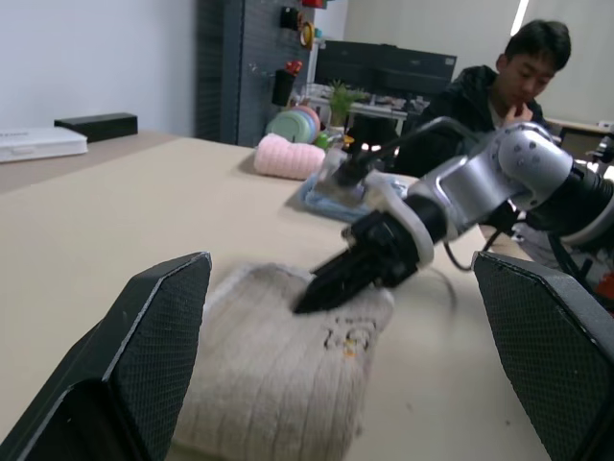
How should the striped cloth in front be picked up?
Pinch an edge and lift gently.
Between the point at [351, 274] and the point at [320, 262], which is at greater depth?
point at [320, 262]
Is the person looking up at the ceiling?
No, they're looking down.
Give the depth of the point at [397, 413] relative to the camera. Use mm. Leave out the unit.
217
Could you figure out which of the person at pixel [500, 85] and the point at [275, 211] is farther away?
person at pixel [500, 85]
Distance of the point at [212, 443] from the lens, in mm? Leave out the unit.
173
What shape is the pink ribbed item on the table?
It is a rounded, roll-like shape.
